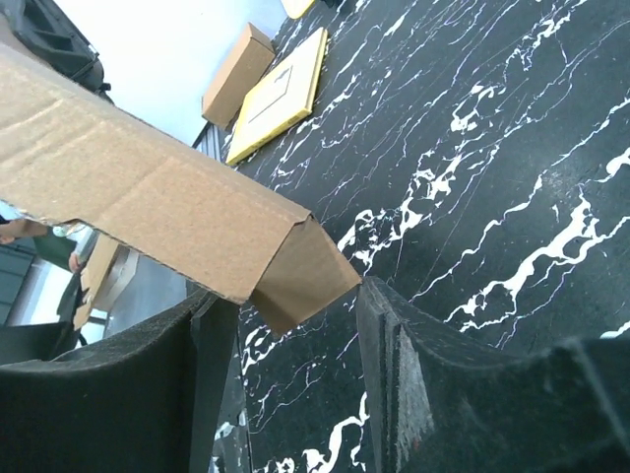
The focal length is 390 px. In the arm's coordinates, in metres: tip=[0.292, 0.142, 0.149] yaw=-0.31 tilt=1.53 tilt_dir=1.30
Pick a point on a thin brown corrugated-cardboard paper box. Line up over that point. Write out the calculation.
Thin brown corrugated-cardboard paper box: pixel (80, 160)
Where the gripper would land: (470, 360)
Offset right in the picture ≈ 0.000 m
Offset up in the picture ≈ 0.009 m
Picture right, in the arm's axes = (cos(yaw), sin(yaw)) = (cos(-0.31), sin(-0.31)) = (0.952, -0.305)
Picture up, in the arm's axes = (-sin(yaw), cos(yaw)) = (0.305, 0.952)
Move = offset right × picture right + offset up × picture up = 0.000 × (0.952, -0.305) + 0.009 × (0.305, 0.952) = (0.003, 0.009) m
Target = tip + move = (0.292, 0.142) + (0.003, 0.009) = (0.295, 0.151) m
Distance to move = √(0.003² + 0.009²) = 0.009 m
Lined up before the move (within 0.02 m)? 0.009 < 0.02, so yes
